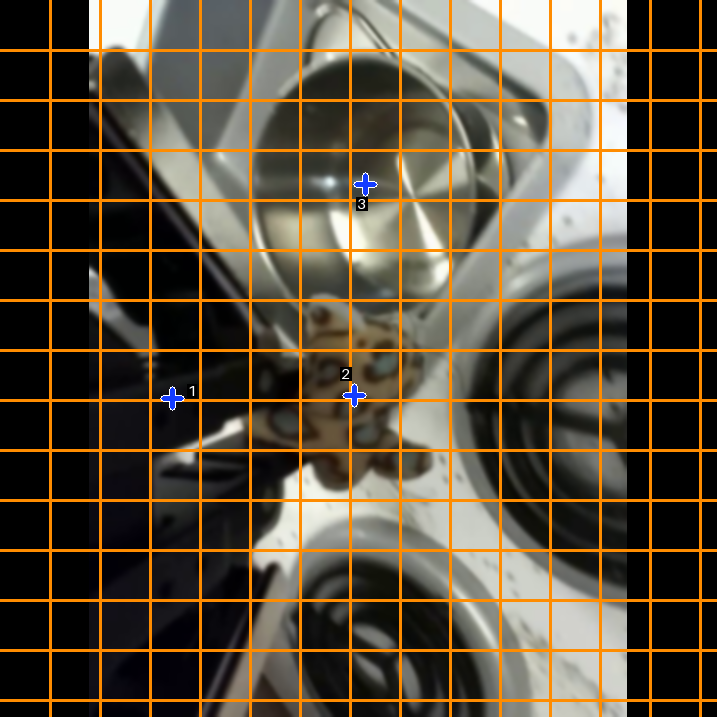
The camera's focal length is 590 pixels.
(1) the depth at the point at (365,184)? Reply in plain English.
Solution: The z-distance from the camera to the point at (365,184) is 325 mm.
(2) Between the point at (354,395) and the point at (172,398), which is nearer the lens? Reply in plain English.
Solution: In this photo, of the point at (172,398) and the point at (354,395), the one closer to the camera is the point at (172,398).
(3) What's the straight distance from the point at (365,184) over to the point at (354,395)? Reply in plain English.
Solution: Between the point at (365,184) and the point at (354,395), the distance is 214 mm.
